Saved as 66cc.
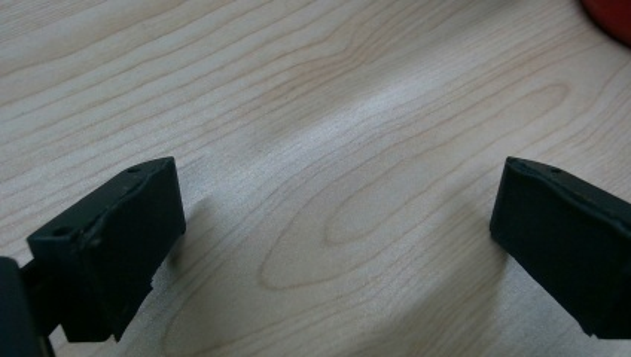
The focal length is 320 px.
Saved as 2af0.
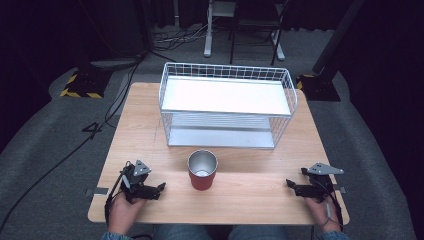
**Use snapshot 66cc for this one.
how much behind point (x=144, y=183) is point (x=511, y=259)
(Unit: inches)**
0.9

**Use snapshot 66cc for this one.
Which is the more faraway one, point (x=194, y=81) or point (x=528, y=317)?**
point (x=194, y=81)

